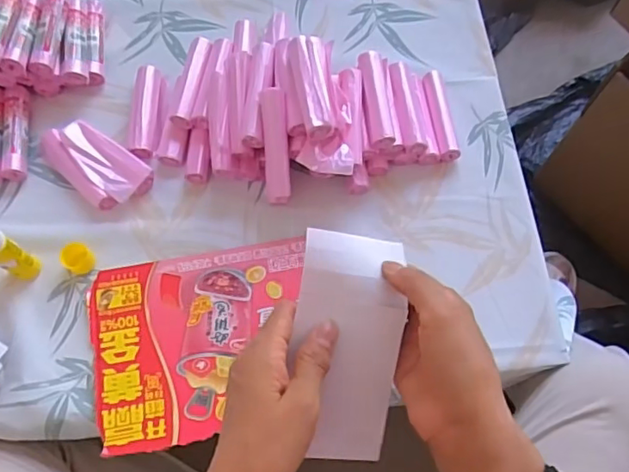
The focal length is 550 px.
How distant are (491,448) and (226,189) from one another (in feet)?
1.524

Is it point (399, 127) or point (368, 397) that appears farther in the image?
point (399, 127)

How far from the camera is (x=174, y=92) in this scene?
0.730 meters

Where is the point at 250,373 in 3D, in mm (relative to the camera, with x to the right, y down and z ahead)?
(-40, 86, 349)

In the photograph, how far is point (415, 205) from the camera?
2.243ft

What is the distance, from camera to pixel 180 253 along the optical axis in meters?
0.651

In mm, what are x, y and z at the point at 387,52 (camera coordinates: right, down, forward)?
(104, -260, 781)

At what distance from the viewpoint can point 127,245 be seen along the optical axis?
656mm

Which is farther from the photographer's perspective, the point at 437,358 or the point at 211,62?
the point at 211,62

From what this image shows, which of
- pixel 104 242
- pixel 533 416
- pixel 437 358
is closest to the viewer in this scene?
pixel 437 358

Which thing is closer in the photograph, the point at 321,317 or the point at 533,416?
the point at 321,317

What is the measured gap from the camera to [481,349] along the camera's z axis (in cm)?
34.6

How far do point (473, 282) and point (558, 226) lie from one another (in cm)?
63.8

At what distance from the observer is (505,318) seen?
0.631 m

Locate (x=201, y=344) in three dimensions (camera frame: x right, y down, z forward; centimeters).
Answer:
(-12.3, 11.9, 61.3)

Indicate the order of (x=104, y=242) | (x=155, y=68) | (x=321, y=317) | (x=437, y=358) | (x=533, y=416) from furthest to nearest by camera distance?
(x=155, y=68) > (x=104, y=242) > (x=533, y=416) > (x=321, y=317) > (x=437, y=358)

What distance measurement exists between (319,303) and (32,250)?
420mm

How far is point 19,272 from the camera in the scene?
625mm

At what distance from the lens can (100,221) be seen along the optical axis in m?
0.667

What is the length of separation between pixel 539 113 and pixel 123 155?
93.2 centimetres

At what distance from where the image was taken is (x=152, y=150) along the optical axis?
693 mm

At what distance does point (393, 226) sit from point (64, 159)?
0.401m

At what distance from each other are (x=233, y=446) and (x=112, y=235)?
0.398m
